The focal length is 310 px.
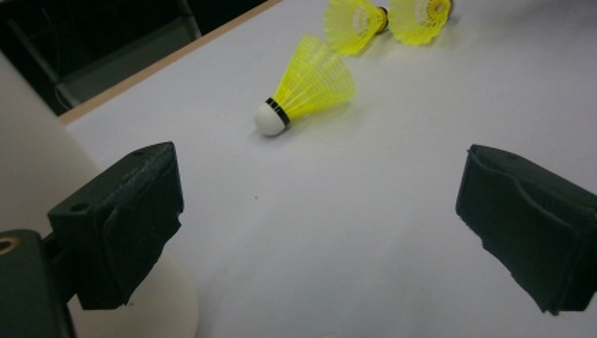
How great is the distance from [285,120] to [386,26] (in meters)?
0.20

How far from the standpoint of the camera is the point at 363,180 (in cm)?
20.1

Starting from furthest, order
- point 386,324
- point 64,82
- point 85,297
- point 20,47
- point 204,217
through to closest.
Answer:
point 64,82, point 20,47, point 204,217, point 386,324, point 85,297

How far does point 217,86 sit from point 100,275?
1.025 feet

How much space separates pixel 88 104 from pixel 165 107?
0.18m

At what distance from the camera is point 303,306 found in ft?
0.49

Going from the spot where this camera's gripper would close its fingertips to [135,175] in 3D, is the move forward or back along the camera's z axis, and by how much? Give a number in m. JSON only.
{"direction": "back", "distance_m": 0.033}

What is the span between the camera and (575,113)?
0.21 metres

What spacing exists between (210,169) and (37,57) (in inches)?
61.41

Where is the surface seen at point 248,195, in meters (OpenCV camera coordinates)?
(-0.035, 0.018, 0.213)

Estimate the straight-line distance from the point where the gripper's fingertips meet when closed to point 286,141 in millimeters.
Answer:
142

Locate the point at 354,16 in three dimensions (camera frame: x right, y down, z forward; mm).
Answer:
(62, -172, 342)

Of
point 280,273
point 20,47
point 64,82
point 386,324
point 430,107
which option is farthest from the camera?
point 64,82

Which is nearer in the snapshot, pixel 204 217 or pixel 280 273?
pixel 280 273

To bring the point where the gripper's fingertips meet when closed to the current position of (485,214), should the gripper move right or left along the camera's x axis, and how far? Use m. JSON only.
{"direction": "right", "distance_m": 0.045}

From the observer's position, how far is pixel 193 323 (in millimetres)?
141

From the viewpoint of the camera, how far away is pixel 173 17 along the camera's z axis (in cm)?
173.9

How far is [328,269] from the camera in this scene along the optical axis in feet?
0.53

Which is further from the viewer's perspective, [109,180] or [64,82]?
[64,82]

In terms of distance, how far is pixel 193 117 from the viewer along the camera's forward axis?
0.31 meters

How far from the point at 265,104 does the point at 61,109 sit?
1.59m

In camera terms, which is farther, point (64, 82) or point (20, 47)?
point (64, 82)

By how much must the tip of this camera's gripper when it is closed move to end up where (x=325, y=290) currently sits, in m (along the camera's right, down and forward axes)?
(0.009, 0.066, 0.046)

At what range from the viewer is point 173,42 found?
5.689 feet

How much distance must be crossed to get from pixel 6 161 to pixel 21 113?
13 mm

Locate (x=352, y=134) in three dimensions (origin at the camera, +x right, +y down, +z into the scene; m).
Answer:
(0.042, -0.027, 0.238)

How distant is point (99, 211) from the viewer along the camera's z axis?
6.1cm
